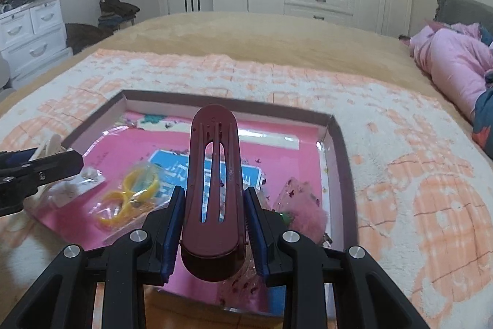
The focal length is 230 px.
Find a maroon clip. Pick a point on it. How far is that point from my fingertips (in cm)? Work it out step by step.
Where the fingertips would meet: pixel (215, 200), depth ≈ 12.9 cm
Maroon clip: pixel (213, 245), depth ≈ 8.2 cm
Ahead = object depth - fingertip depth = 8.2 - 12.9 = -4.7 cm
Right of the fingertips ≈ -0.1 cm
Down from the fingertips ≈ 0.6 cm
Straight-line distance = sqrt(ahead^2 + right^2 + down^2) = sqrt((-4.7)^2 + (-0.1)^2 + 0.6^2) = 4.7 cm
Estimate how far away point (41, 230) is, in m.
0.17
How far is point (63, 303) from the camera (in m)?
0.04
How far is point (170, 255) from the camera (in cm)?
7.2
